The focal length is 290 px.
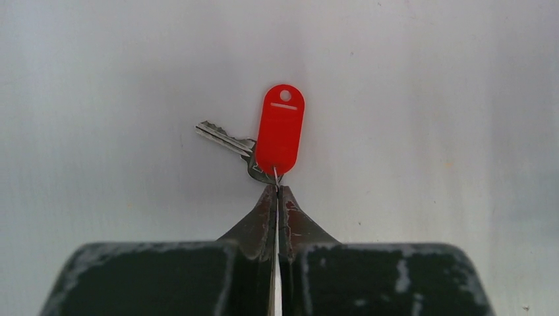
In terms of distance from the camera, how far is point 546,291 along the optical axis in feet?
0.564

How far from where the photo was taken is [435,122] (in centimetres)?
16.5

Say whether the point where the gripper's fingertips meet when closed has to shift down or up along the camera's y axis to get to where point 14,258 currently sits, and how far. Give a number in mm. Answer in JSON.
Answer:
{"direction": "down", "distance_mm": 31}

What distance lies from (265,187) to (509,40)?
0.171 metres

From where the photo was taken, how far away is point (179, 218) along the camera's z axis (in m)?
0.149

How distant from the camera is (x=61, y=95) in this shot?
5.61 inches

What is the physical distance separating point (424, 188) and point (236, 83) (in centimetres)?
12.2

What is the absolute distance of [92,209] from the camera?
0.144 m

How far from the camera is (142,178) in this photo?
0.481ft

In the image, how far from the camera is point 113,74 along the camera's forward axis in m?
0.145

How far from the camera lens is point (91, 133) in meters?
0.144

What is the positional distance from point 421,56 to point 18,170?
223 millimetres

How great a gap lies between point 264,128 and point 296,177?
1.26 inches

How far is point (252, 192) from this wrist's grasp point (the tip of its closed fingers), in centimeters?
1.4

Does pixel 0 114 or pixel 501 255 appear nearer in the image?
pixel 0 114

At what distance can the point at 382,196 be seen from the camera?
161mm

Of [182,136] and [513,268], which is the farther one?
[513,268]

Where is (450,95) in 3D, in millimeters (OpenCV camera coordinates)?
(99, -38, 166)

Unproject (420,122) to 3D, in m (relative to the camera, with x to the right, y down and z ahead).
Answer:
(0.080, -0.022, 0.164)

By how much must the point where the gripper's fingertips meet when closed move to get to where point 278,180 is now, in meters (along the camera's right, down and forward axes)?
(0.000, -0.007, -0.002)

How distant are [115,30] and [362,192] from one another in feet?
0.516

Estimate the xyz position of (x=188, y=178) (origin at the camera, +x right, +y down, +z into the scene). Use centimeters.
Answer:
(-4.9, 0.9, 14.9)

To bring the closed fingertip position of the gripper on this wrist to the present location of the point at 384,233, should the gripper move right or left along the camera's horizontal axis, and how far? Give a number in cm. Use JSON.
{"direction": "right", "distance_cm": 6.1}

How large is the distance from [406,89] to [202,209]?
13.3 cm
